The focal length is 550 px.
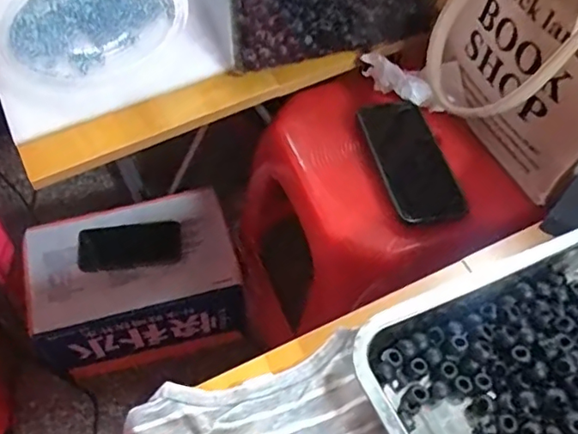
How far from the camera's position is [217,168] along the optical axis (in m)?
0.999

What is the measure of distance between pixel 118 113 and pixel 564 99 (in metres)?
0.451

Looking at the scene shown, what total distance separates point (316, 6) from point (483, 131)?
233mm

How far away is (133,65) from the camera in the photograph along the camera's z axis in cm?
64.6

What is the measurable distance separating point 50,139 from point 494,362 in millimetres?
495

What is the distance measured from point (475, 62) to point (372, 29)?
12.5 centimetres

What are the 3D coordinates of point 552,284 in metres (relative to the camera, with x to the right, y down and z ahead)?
(0.204, 0.055, 0.460)

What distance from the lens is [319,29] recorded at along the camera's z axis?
0.648 meters

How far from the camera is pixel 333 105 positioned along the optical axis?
70.2 centimetres

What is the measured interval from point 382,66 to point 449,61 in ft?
0.239

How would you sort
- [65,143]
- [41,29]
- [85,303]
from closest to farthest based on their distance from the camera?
[65,143] < [41,29] < [85,303]

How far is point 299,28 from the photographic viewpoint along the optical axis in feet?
2.116

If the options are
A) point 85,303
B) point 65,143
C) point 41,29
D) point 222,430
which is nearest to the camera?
point 222,430

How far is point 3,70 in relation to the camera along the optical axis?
65.7 centimetres

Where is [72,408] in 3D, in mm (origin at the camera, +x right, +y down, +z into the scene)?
(-373, 330, 895)

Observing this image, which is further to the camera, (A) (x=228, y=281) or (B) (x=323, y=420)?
(A) (x=228, y=281)

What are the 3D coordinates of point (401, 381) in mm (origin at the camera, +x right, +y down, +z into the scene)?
(81, 121, 411)

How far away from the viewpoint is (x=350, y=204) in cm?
62.2

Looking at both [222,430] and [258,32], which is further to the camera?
[258,32]

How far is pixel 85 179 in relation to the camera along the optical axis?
3.729 feet

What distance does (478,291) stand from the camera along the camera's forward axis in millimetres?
435

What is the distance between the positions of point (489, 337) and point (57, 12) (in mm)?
614

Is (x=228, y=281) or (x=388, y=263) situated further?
(x=228, y=281)
